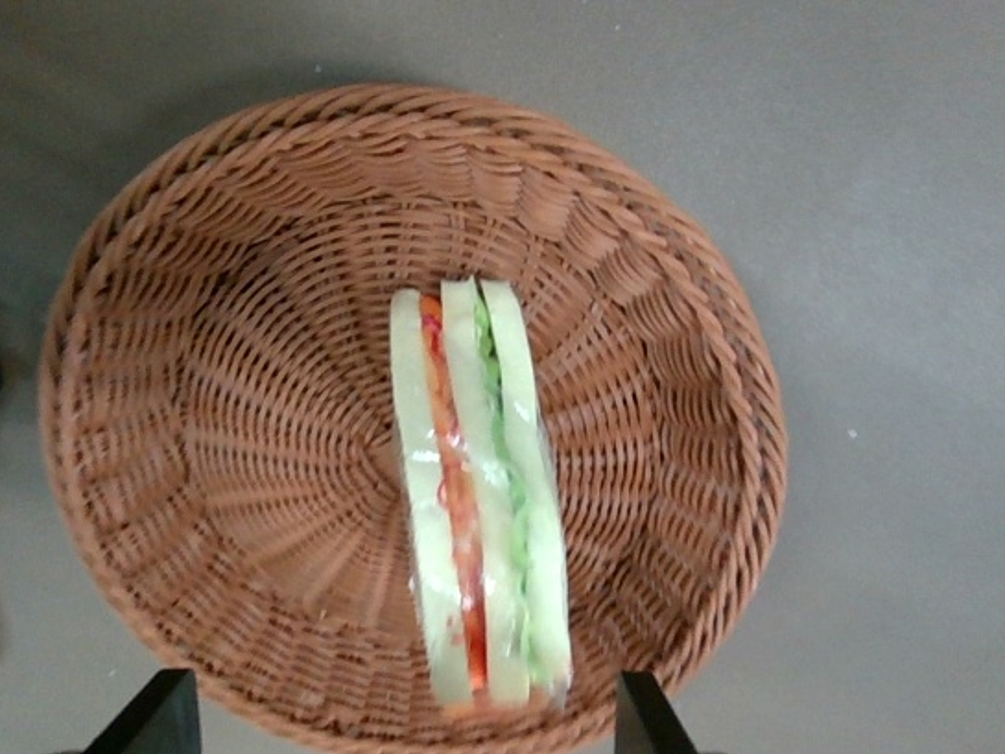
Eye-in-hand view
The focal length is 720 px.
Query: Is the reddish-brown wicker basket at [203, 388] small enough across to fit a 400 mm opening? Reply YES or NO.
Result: YES.
